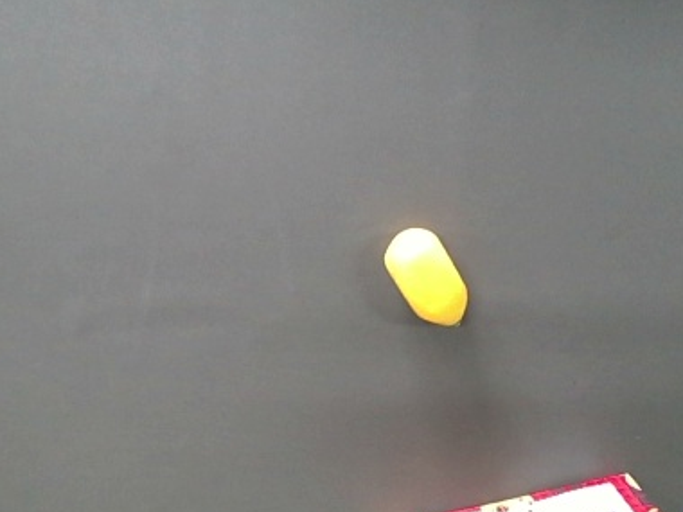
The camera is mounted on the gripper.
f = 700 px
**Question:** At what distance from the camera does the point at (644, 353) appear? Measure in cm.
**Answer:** Approx. 59.7cm.

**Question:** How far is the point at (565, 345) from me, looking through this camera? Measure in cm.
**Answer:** Approx. 59.3cm.

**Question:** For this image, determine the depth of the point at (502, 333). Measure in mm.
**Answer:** Approx. 590mm.

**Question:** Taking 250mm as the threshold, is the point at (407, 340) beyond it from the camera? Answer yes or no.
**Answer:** Yes.

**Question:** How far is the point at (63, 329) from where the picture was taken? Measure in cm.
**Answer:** Approx. 58.0cm.

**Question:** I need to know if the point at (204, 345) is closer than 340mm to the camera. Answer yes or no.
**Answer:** No.

